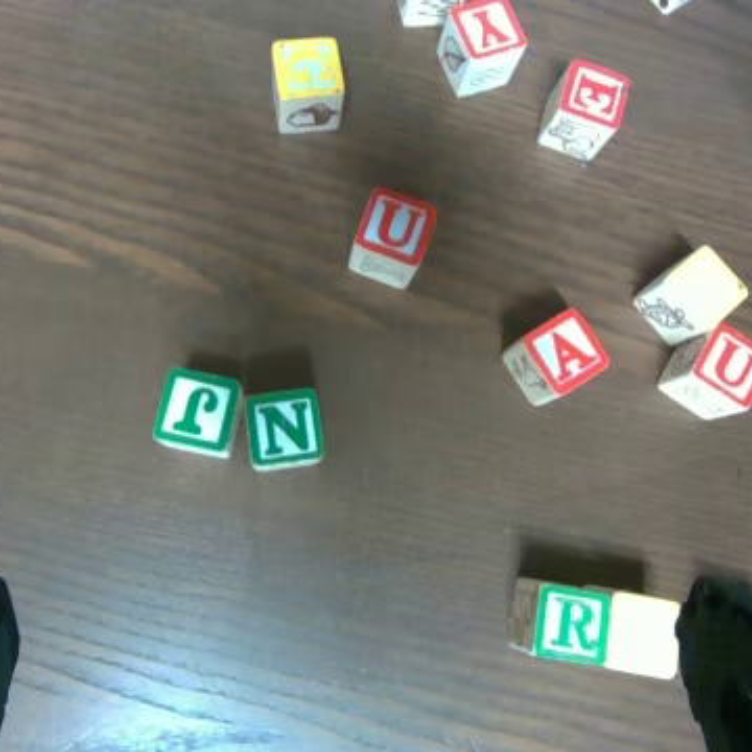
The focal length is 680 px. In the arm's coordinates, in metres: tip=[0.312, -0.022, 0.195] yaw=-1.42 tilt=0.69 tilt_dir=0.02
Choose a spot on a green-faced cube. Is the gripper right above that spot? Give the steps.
Green-faced cube: at (199, 400)
Where the gripper would land: (285, 562)
Offset right in the image ≈ -0.037 m
Offset up in the image ≈ 0.063 m
Image right, in the arm's axes = (cos(yaw), sin(yaw)) = (cos(-1.42), sin(-1.42)) = (0.150, -0.989)
Image up, in the arm's axes = (-sin(yaw), cos(yaw)) = (0.989, 0.150)
Move = offset right × image right + offset up × image up = -0.037 × (0.150, -0.989) + 0.063 × (0.989, 0.150) = (0.057, 0.046) m
Goal = tip + move = (0.312, -0.022) + (0.057, 0.046) = (0.369, 0.024) m
Length of the move = √(0.057² + 0.046²) = 0.073 m
Lined up (within 0.02 m)? 0.073 ≥ 0.02, so no
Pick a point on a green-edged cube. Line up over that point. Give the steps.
Green-edged cube: at (560, 615)
Where the gripper would land: (285, 562)
Offset right in the image ≈ 0.109 m
Offset up in the image ≈ -0.020 m
Image right, in the arm's axes = (cos(yaw), sin(yaw)) = (cos(-1.42), sin(-1.42)) = (0.150, -0.989)
Image up, in the arm's axes = (-sin(yaw), cos(yaw)) = (0.989, 0.150)
Move = offset right × image right + offset up × image up = 0.109 × (0.150, -0.989) + (-0.020) × (0.989, 0.150) = (-0.003, -0.111) m
Goal = tip + move = (0.312, -0.022) + (-0.003, -0.111) = (0.309, -0.133) m
Length of the move = √((-0.003)² + (-0.111)²) = 0.111 m
Lined up to begin with (within 0.02 m)? 0.111 ≥ 0.02, so no
